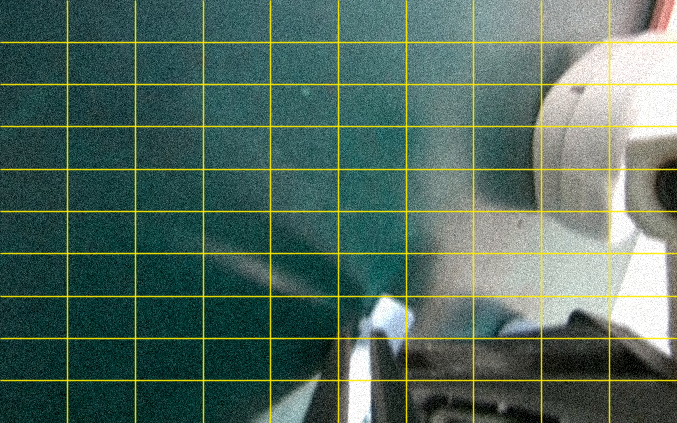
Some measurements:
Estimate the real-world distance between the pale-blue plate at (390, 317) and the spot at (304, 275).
My estimate is 38 millimetres.
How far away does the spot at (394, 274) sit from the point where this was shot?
That's 99 millimetres.
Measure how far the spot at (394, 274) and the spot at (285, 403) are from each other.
That's roughly 47 millimetres.
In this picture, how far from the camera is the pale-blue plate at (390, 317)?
Approximately 98 millimetres.
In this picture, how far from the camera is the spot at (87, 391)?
58 millimetres, roughly.
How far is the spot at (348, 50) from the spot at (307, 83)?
I'd say 13 millimetres.
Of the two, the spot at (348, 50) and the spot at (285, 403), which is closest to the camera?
The spot at (348, 50), I think.
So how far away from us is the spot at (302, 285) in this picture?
Roughly 78 millimetres.
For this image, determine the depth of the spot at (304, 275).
Depth: 78 millimetres.
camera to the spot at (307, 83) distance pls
About 62 millimetres from the camera.
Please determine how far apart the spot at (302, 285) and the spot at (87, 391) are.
Best guess: 42 millimetres.
